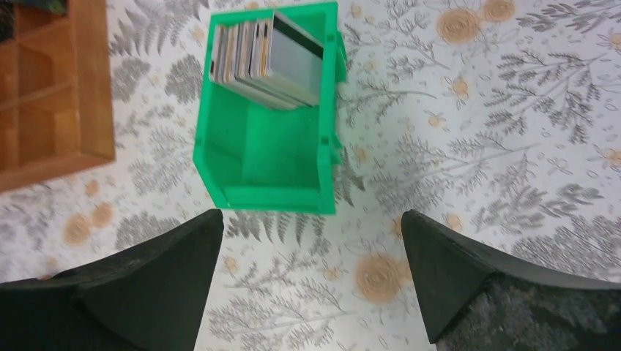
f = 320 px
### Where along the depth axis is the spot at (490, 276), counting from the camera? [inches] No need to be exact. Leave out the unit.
3

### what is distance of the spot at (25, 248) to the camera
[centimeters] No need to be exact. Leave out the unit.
40

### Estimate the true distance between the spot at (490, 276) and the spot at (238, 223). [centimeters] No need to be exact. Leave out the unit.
29

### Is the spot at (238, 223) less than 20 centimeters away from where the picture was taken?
No

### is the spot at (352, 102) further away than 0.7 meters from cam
No

